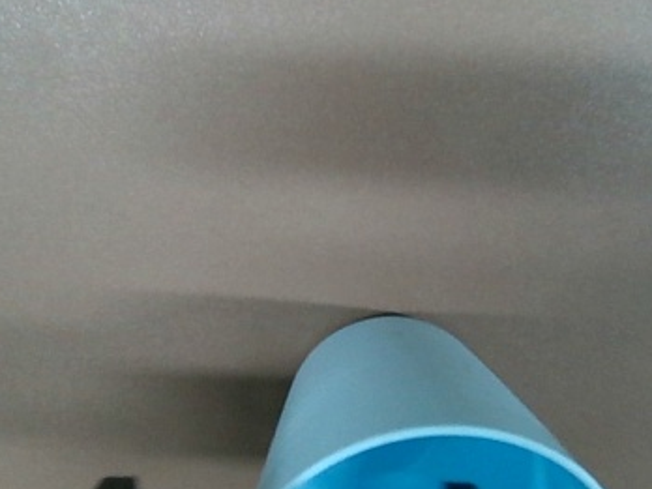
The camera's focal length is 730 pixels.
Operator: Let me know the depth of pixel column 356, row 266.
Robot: Approximately 20.2cm.
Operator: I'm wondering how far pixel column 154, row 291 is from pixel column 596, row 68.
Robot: Approximately 13.3cm.
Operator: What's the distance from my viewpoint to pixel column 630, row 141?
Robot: Approximately 19.5cm.
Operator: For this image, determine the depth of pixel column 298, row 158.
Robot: Approximately 19.4cm.
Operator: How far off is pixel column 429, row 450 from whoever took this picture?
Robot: Approximately 21.8cm.
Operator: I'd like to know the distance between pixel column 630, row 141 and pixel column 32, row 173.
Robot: Approximately 16.0cm.
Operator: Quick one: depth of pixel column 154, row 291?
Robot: Approximately 20.2cm.
